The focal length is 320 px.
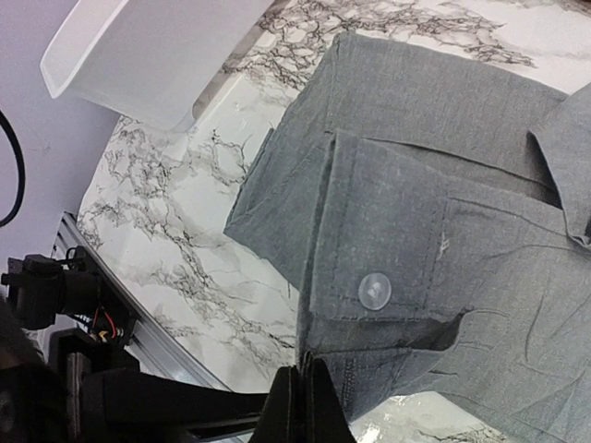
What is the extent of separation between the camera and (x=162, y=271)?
339 mm

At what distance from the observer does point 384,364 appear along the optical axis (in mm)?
107

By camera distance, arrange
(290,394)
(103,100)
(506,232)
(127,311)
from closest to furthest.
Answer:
(290,394) → (506,232) → (103,100) → (127,311)

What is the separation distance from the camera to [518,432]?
15.0 cm

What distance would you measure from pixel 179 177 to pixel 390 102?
0.804ft

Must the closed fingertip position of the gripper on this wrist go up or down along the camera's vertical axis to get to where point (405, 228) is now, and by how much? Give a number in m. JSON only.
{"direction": "up", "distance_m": 0.049}

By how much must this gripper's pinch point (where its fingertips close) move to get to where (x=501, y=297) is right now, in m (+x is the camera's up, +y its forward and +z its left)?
(0.000, 0.080, -0.140)

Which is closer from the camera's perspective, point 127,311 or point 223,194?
point 223,194

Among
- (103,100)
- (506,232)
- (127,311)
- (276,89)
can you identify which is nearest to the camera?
(506,232)

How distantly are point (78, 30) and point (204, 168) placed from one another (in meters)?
0.323

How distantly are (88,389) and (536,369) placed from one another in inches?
10.07

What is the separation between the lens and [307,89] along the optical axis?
29.7 cm

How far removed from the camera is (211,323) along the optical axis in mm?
293

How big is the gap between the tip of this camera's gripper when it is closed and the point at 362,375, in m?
0.027

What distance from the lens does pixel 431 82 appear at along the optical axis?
237mm

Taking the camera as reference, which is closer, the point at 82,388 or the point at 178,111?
the point at 82,388

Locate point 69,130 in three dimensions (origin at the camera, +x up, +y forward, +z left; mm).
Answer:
(153, 449, 380)

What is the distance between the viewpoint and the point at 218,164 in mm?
332

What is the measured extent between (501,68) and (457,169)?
4.23 inches

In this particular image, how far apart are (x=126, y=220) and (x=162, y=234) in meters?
0.084

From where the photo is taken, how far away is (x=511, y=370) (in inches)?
6.40

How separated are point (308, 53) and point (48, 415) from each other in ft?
1.169

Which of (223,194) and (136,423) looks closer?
(136,423)

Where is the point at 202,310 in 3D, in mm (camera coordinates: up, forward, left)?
(-91, 301, 85)

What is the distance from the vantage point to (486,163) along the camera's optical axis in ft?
0.676

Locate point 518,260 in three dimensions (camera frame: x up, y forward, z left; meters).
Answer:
(-0.028, 0.171, -0.152)

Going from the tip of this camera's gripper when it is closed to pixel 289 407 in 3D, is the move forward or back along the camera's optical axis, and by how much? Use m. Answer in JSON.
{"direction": "back", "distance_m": 0.023}
